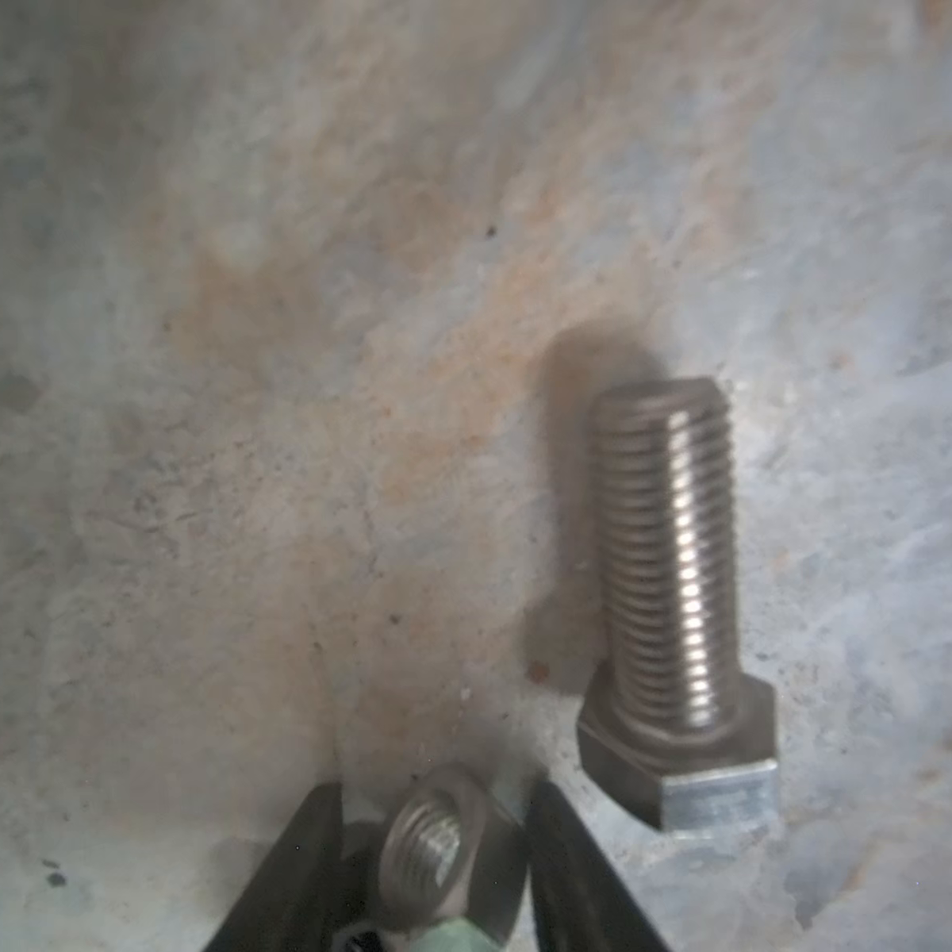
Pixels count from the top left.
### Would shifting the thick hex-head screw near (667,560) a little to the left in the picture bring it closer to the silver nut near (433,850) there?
yes

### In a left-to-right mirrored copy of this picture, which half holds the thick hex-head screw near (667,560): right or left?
left

